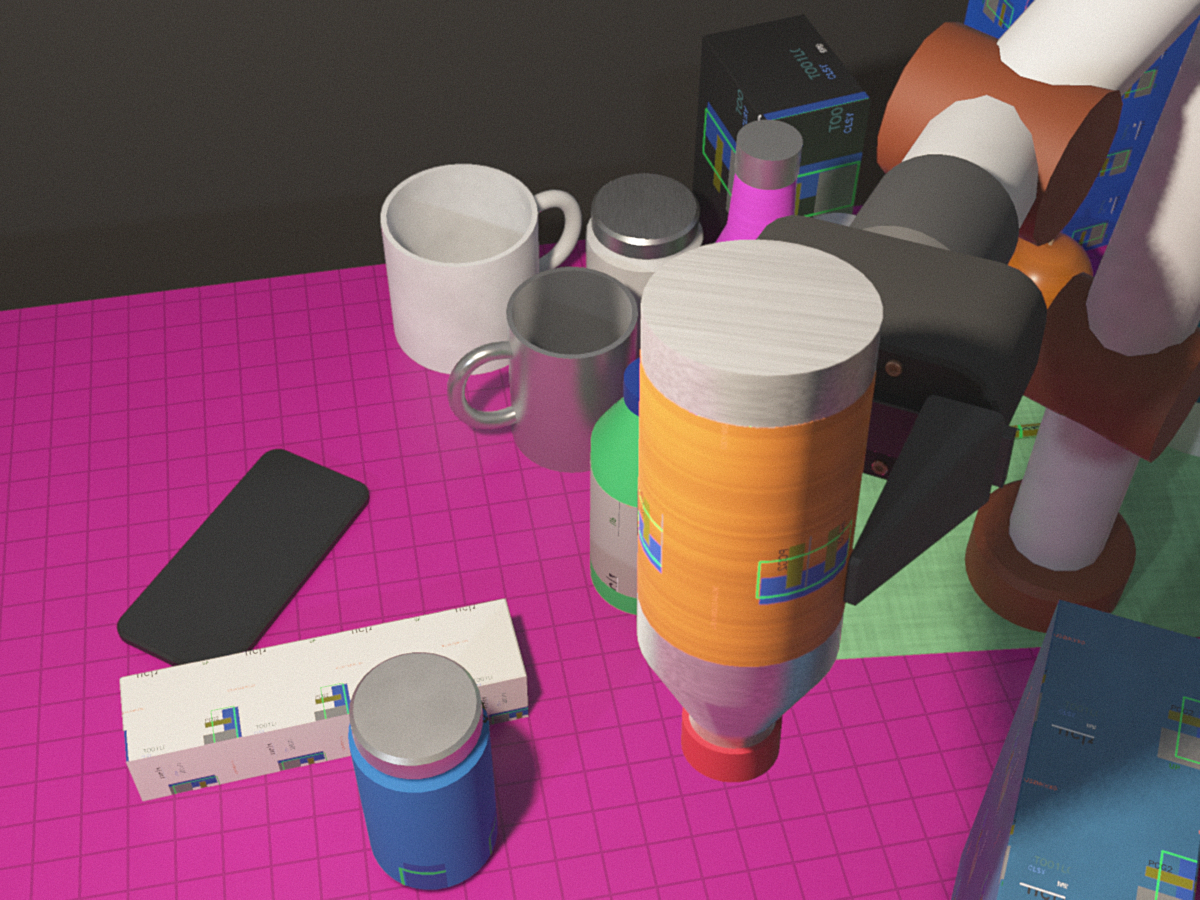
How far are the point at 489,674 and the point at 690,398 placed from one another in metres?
0.42

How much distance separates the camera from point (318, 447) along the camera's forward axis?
0.91 metres

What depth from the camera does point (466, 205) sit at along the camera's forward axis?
3.158 feet

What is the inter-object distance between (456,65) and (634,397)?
61.0 centimetres

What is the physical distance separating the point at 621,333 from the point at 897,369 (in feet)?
1.43

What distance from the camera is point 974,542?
832mm

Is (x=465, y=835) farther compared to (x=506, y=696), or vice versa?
(x=506, y=696)

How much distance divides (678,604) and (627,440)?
34.2cm

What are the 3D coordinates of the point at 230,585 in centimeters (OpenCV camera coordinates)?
(-19.4, 7.1, 83.7)

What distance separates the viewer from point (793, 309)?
38.0 cm

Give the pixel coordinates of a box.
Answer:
(297,698)

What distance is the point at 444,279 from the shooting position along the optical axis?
892 millimetres

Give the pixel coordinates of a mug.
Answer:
[464, 232]

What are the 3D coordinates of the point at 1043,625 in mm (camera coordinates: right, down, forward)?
(228, 90, 821)

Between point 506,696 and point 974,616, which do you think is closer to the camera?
point 506,696

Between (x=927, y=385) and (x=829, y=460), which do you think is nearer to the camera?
(x=829, y=460)

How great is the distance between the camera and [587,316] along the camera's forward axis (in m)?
0.90

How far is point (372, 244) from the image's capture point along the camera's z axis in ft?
4.54

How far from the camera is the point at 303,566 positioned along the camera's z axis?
845 mm
